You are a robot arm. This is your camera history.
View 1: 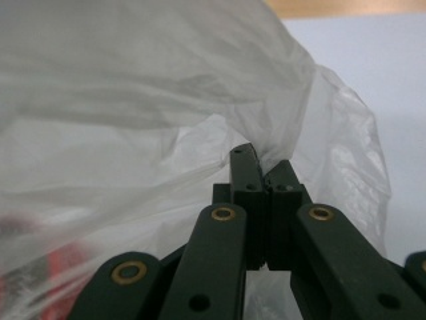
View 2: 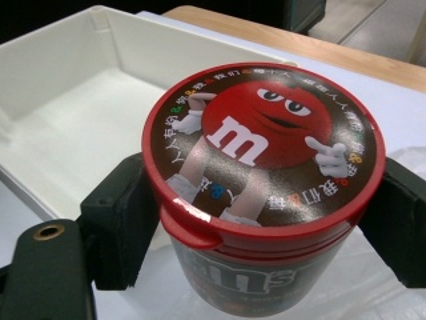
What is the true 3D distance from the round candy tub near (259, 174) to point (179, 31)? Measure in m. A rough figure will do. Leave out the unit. 0.29
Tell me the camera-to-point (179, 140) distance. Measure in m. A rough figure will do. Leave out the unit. 0.08
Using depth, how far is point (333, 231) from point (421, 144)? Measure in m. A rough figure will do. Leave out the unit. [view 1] 0.11
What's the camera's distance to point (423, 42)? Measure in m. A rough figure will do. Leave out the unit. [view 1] 0.18
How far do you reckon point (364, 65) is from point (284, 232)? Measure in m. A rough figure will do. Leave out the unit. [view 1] 0.15
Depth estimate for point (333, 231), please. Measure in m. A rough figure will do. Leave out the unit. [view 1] 0.07
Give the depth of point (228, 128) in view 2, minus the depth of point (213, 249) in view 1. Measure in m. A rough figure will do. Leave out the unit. 0.02
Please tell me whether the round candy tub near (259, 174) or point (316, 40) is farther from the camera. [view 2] point (316, 40)
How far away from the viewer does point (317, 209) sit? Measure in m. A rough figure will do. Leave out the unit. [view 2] 0.07
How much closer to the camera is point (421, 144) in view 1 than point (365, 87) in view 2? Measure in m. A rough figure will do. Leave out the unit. 0.20
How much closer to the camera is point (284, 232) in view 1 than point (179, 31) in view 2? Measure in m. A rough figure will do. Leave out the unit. 0.24
